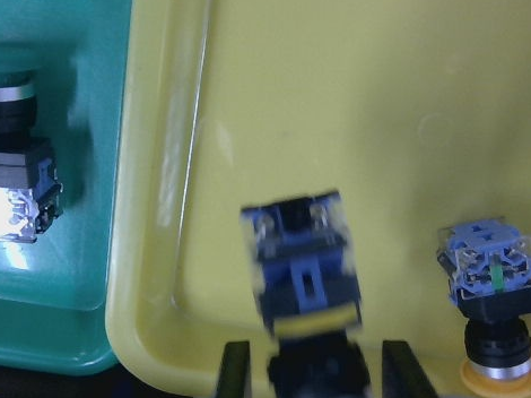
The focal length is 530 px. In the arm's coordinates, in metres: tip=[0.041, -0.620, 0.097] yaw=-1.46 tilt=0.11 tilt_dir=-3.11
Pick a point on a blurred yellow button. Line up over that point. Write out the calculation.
Blurred yellow button: at (302, 279)
Going straight down, the gripper lands at: (315, 372)
Error right in the picture ≈ -0.003 m
Error up in the picture ≈ 0.027 m
Picture right, in the arm's axes = (cos(yaw), sin(yaw)) = (cos(-1.46), sin(-1.46)) = (0.111, -0.994)
Picture up, in the arm's axes = (-sin(yaw), cos(yaw)) = (0.994, 0.111)
Move = error right · picture right + error up · picture up = -0.003 · (0.111, -0.994) + 0.027 · (0.994, 0.111) = (0.027, 0.006) m
Target = tip + move = (0.041, -0.620) + (0.027, 0.006) = (0.068, -0.614) m
Length of the move = √(0.027² + 0.006²) = 0.028 m
Lined up before moving (within 0.02 m)? 0.028 ≥ 0.02, so no
